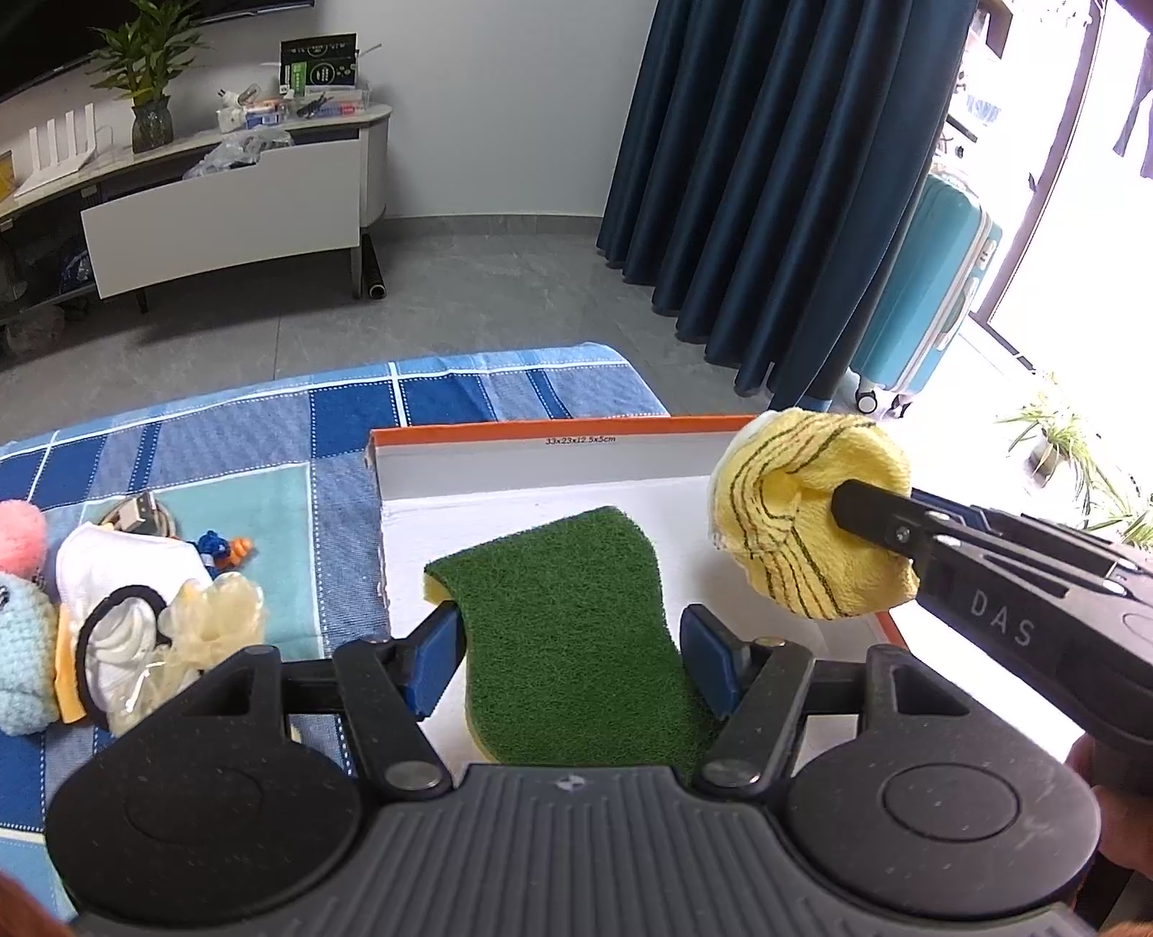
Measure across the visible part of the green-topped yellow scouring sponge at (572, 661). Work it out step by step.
Real span ≈ 5.6 cm
Opposite edges: (467, 694), (668, 632)
Span in pixels = sqrt((668 - 467)^2 + (694 - 632)^2) = 210 px
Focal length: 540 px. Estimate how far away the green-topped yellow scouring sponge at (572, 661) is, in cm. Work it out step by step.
Depth = focal length * real span / span in pixels = 540 * 5.6 / 210 = 14.4 cm
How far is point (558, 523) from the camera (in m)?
0.160
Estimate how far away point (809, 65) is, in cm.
69.0
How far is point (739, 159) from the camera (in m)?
0.924
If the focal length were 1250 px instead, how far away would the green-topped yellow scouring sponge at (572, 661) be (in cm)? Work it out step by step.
Depth = focal length * real span / span in pixels = 1250 * 5.6 / 210 = 33.3 cm
